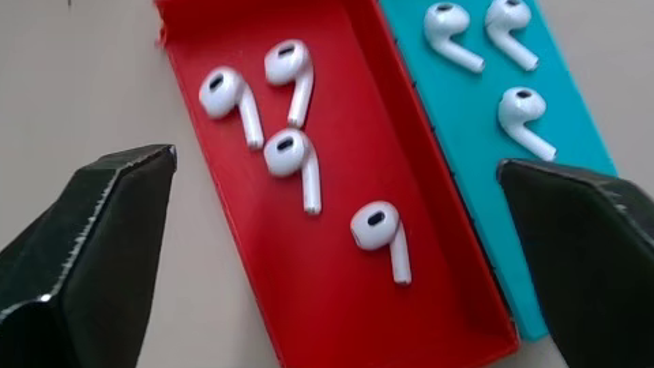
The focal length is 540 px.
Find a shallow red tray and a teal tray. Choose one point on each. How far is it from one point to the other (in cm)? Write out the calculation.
Shallow red tray: pixel (279, 258), depth ≈ 19.2 cm
Teal tray: pixel (552, 116), depth ≈ 21.0 cm
Difference across the image ≈ 11.8 cm
Depth difference = 21.0 − 19.2 = 1.8 cm
Total distance = √(difference across the image² + depth difference²) = √(11.8² + 1.8²) = 11.9 cm
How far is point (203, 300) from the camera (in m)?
0.188
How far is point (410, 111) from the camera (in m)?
0.185
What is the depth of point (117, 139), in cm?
19.8
